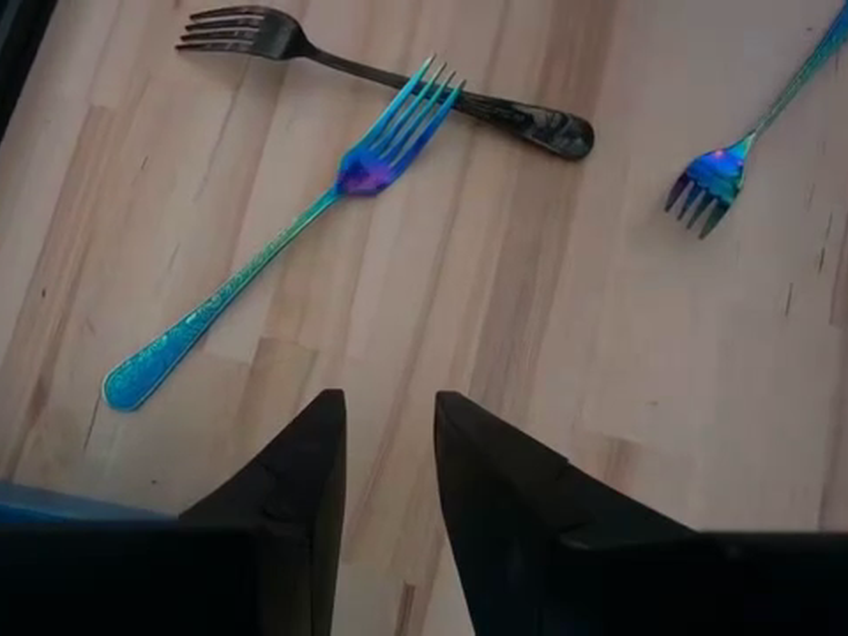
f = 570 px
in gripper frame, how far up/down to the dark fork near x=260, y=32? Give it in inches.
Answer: 3.6 up
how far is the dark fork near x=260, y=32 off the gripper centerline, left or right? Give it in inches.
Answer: 2.1 to the left
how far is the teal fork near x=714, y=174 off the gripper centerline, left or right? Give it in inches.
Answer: 5.7 to the right
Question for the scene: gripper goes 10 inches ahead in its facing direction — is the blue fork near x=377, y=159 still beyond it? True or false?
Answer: false
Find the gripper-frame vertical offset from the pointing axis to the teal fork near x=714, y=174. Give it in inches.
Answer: 1.3 up
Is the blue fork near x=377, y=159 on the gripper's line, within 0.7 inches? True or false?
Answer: false
